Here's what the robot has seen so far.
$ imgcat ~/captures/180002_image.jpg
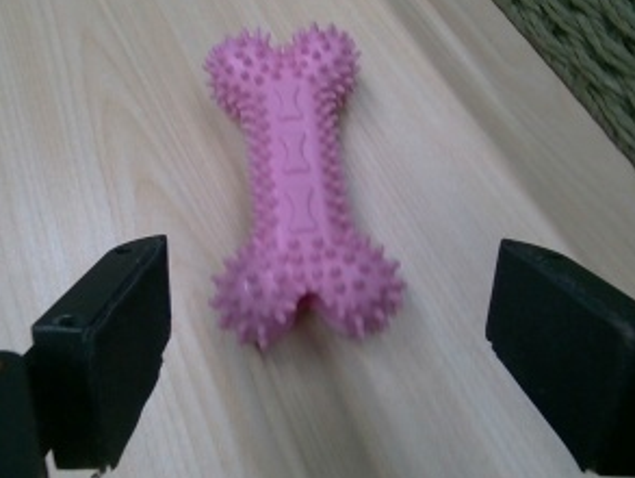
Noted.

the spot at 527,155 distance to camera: 188 millimetres
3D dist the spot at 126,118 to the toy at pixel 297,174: 88 millimetres
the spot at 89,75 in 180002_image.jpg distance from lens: 198 millimetres
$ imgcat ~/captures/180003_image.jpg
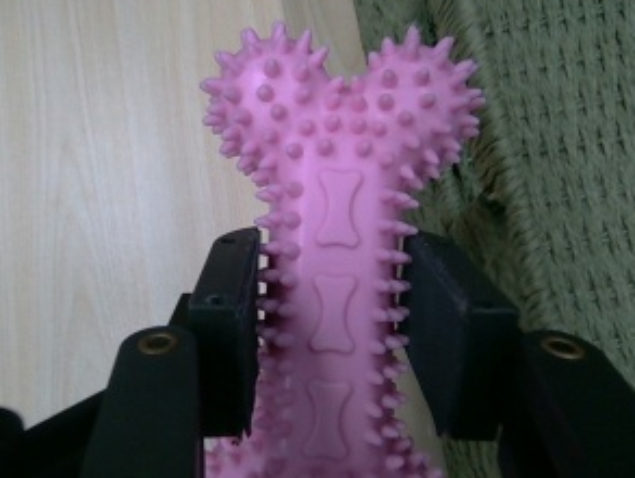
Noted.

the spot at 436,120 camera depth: 82 millimetres
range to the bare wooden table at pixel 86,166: 252 millimetres
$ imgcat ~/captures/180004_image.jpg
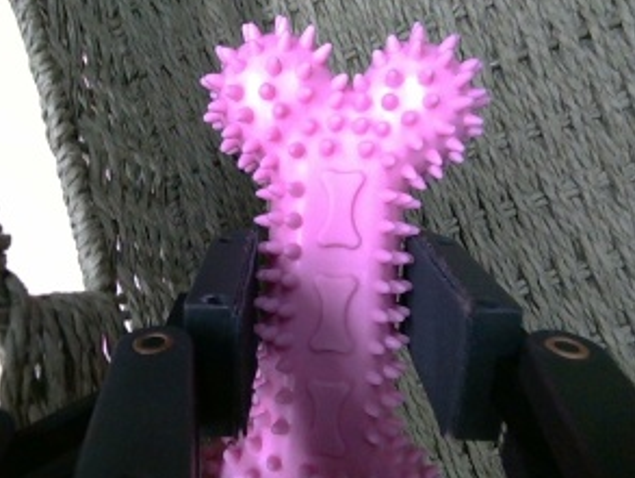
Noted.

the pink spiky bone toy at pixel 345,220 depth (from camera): 80 millimetres
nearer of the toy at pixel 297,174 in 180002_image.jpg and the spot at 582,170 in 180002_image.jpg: the toy at pixel 297,174 in 180002_image.jpg
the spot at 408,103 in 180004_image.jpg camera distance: 81 millimetres
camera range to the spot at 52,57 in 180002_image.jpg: 201 millimetres
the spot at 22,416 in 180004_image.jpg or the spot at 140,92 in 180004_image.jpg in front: the spot at 22,416 in 180004_image.jpg
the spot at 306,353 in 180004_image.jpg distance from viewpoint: 80 millimetres
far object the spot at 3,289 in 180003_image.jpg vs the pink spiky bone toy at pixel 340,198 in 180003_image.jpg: the spot at 3,289 in 180003_image.jpg
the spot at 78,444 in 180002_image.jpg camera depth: 66 millimetres
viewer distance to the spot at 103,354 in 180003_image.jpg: 237 millimetres
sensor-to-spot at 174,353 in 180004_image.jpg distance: 65 millimetres
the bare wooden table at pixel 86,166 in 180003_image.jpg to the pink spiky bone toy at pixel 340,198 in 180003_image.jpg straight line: 220 millimetres
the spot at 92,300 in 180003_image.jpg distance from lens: 241 millimetres
